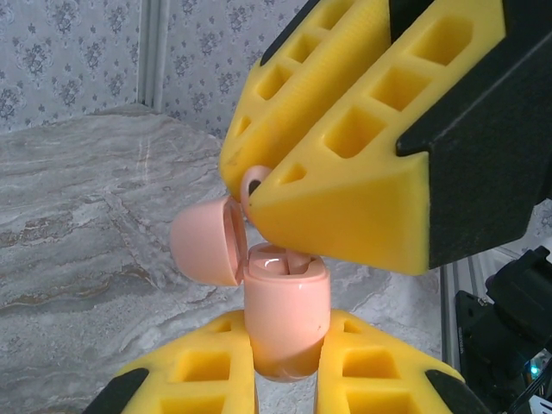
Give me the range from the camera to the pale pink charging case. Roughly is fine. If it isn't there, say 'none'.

7 centimeters

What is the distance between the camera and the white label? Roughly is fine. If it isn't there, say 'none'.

none

